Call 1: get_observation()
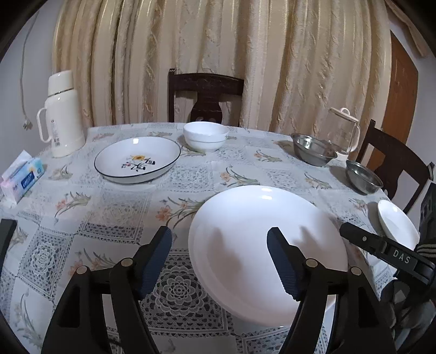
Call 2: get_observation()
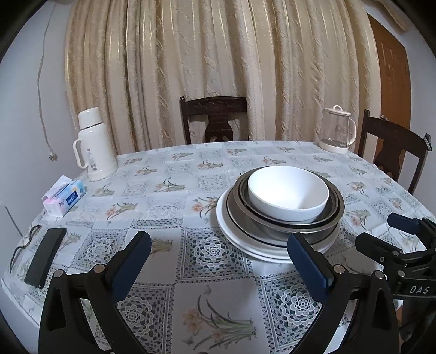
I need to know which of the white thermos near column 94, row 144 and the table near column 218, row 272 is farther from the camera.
white thermos
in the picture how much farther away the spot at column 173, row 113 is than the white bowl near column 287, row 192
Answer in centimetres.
60.7
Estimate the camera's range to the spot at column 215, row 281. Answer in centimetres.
18.7
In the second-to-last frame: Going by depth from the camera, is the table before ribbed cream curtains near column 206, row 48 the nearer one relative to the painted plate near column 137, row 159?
No.
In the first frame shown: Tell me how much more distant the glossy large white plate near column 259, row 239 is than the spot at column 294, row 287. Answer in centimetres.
14.6
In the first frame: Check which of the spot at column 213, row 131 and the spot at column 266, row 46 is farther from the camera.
spot at column 266, row 46
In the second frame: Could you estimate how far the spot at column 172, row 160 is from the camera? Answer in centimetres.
56.6
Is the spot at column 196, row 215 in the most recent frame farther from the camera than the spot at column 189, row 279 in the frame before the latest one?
Yes.
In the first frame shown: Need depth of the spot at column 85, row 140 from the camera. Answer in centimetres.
41.2
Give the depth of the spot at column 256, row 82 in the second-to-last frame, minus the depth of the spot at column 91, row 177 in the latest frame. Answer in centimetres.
16.4
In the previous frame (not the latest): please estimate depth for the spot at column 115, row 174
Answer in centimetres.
28.1
